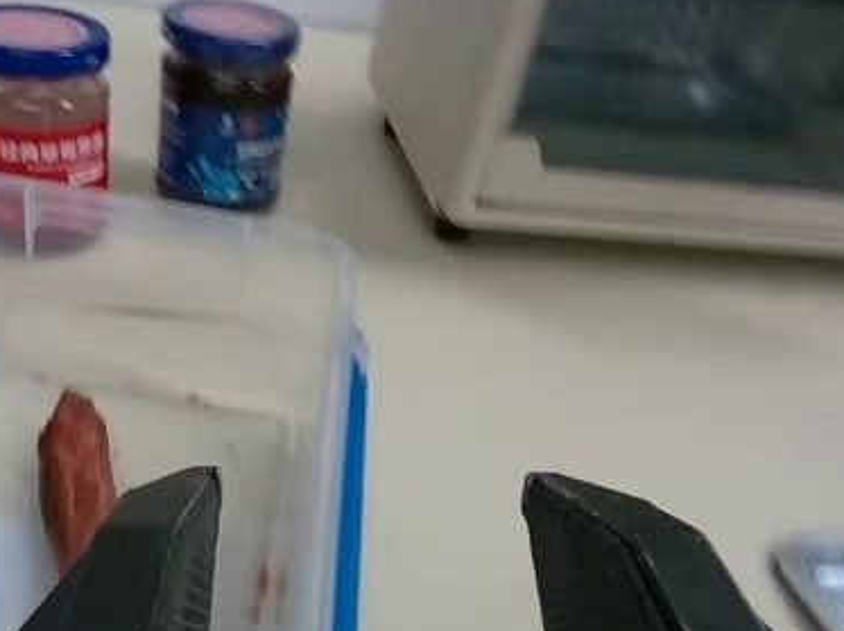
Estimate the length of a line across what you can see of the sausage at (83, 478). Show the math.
True size ≈ 2.0 cm
Edges: (40, 485), (111, 474)
Size in pixels = sqrt((111 - 40)^2 + (485 - 474)^2) = 72 px
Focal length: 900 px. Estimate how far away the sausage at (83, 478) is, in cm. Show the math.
Depth = focal length * true size / size in pixels = 900 * 2.0 / 72 = 25.0 cm
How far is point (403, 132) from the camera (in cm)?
44.4
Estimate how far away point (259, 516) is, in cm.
25.9
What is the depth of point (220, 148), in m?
0.376
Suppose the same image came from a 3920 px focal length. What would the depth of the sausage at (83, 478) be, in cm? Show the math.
Depth = focal length * true size / size in pixels = 3920 * 2.0 / 72 = 108.9 cm
